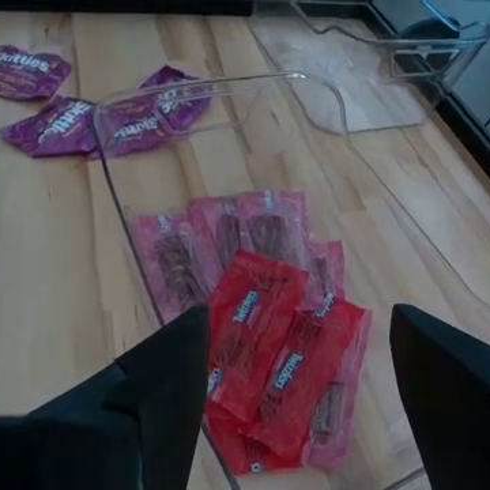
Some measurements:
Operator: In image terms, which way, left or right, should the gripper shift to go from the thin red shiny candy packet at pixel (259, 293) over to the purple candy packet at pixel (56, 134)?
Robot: left
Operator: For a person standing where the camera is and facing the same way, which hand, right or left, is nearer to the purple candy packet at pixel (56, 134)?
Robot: left
